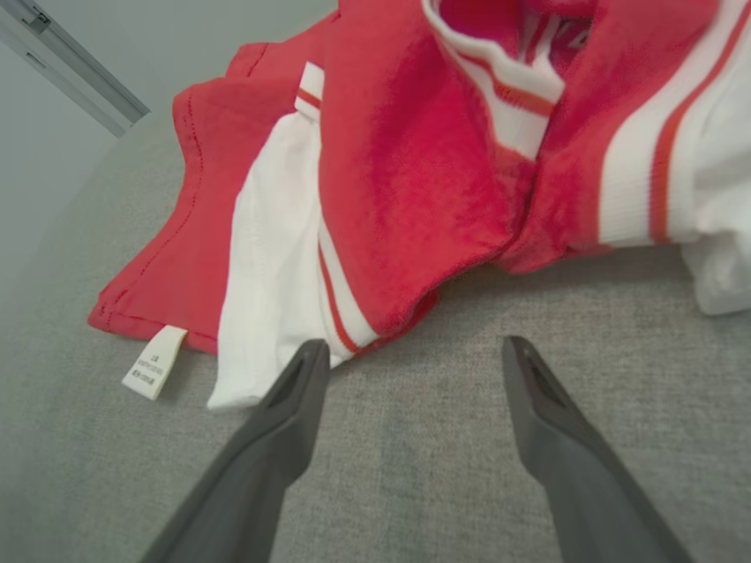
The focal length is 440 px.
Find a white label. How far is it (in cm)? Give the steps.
Location: (146, 376)
Endpoints: (137, 393), (171, 326)
Size in pixels = √((171 − 137)² + (393 − 326)²) = 75 px
Physical size ≈ 3.1 cm
Depth = focal length × physical size ÷ size in pixels = 440 × 3.1 ÷ 75 = 18.2 cm
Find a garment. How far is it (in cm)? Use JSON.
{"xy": [519, 138], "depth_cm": 10.1}
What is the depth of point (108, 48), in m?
0.837
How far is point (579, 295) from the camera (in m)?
0.118
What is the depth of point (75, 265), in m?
0.328
